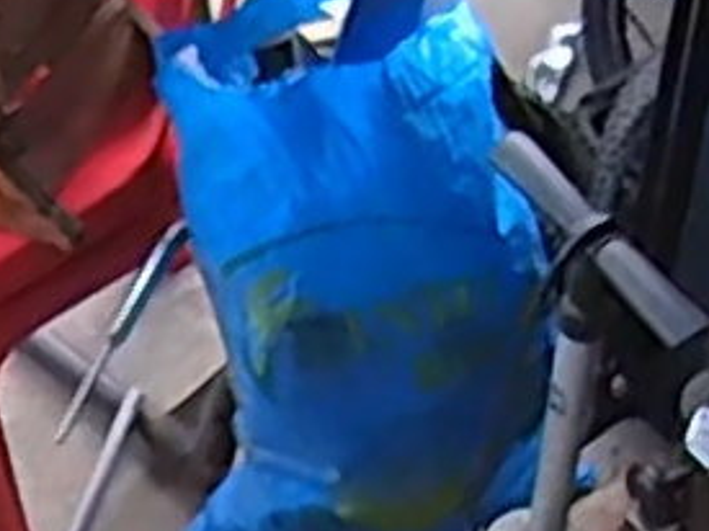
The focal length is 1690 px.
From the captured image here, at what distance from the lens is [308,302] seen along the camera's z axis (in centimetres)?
147.7

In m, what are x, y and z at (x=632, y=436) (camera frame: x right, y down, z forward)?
(0.307, 0.189, 1.848)

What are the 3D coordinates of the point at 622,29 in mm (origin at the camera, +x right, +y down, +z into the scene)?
(365, -319, 2306)

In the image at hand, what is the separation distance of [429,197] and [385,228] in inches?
1.82

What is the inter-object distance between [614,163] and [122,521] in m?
0.742

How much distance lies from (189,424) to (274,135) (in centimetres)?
62.2

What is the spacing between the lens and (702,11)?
1498mm

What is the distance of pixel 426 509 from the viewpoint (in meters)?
1.624

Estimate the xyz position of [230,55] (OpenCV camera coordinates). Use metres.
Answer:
(-0.110, -0.187, 1.527)

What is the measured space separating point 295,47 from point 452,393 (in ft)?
1.144

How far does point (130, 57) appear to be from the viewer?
160.7 centimetres

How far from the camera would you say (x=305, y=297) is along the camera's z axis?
4.844 feet

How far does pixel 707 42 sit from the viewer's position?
1.503 metres

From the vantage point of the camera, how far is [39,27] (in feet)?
4.856

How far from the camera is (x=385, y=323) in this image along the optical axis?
1.509m

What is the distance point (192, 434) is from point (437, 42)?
62.3cm

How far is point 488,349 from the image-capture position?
5.132 feet
